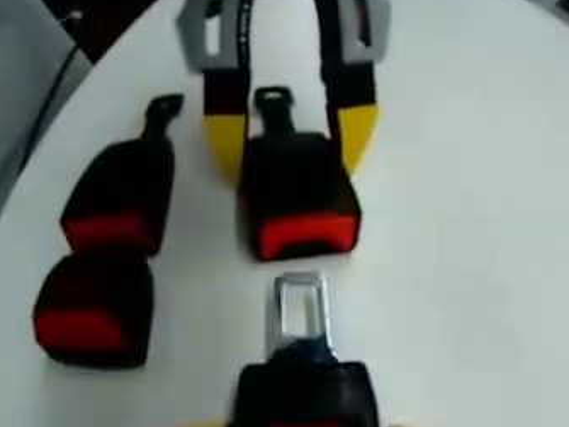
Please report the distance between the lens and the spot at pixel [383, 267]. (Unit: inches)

6.7

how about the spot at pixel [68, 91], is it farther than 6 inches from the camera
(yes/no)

yes

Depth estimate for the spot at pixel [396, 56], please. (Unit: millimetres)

343

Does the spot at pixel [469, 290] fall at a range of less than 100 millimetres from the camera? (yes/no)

no

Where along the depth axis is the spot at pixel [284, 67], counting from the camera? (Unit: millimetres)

310

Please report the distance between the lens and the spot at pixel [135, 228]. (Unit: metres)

0.153

